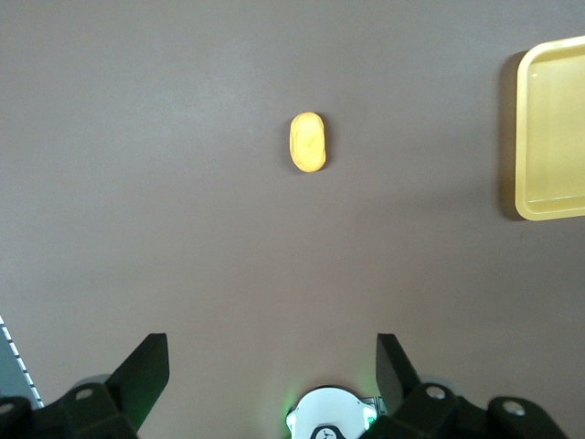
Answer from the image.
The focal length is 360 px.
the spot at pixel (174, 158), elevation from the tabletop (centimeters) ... 0
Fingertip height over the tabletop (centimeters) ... 46
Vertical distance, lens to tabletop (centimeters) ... 60
